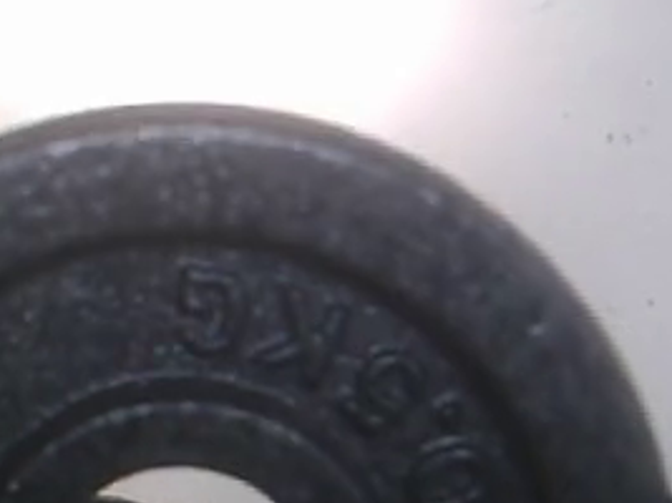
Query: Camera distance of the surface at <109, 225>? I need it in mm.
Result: 88 mm.
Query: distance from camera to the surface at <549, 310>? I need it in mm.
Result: About 94 mm from the camera.
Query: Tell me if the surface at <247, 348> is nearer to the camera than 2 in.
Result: Nope.
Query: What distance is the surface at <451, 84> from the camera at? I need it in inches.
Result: 11.4 in, roughly.
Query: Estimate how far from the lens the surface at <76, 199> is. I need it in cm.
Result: The camera is 8.7 cm from the surface at <76, 199>.
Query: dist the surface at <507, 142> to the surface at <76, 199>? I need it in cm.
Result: Around 19.4 cm.
